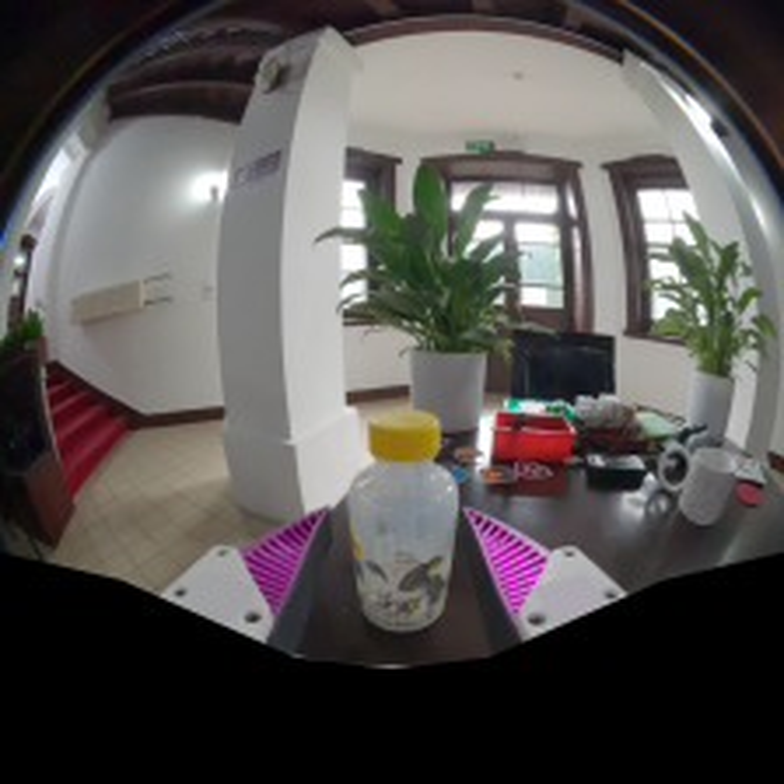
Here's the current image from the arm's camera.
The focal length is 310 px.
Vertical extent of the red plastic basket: 5.3 cm.
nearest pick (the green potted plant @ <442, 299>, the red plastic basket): The red plastic basket.
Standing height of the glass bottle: 16.6 cm.
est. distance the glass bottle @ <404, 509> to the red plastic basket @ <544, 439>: 36.7 cm.
